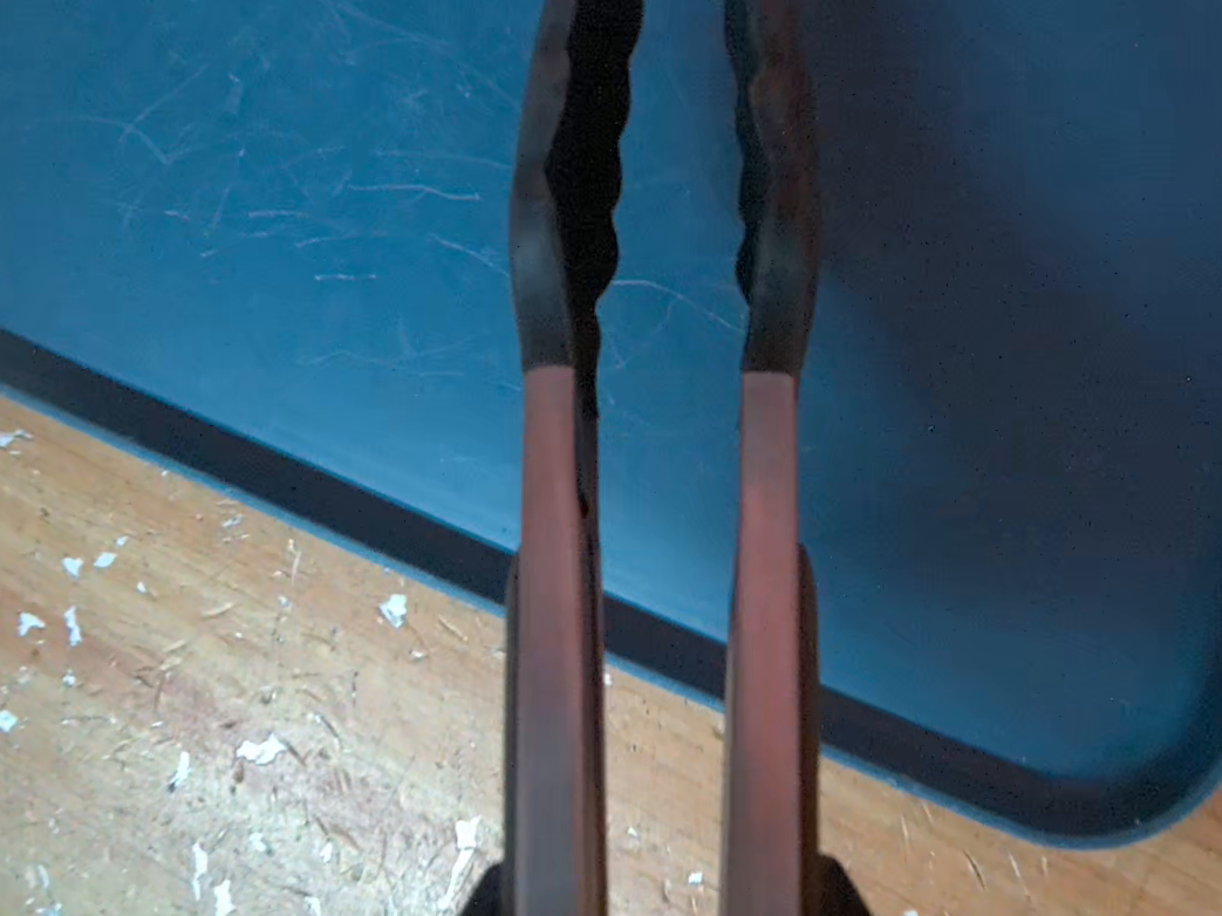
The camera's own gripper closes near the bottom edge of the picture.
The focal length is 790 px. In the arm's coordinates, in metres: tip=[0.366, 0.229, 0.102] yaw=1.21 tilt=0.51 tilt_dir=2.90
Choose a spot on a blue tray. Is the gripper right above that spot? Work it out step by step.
Blue tray: at (83, 65)
Where the gripper would land: (694, 711)
Offset right in the picture ≈ -0.145 m
Offset up in the picture ≈ 0.140 m
Picture right, in the arm's axes = (cos(yaw), sin(yaw)) = (cos(1.21), sin(1.21)) = (0.353, 0.936)
Picture up, in the arm's axes = (-sin(yaw), cos(yaw)) = (-0.936, 0.353)
Move = offset right × picture right + offset up × picture up = -0.145 × (0.353, 0.936) + 0.140 × (-0.936, 0.353) = (-0.182, -0.086) m
Target = tip + move = (0.366, 0.229) + (-0.182, -0.086) = (0.184, 0.143) m
Distance to move = √((-0.182)² + (-0.086)²) = 0.201 m
Lined up (within 0.02 m)? 0.201 ≥ 0.02, so no
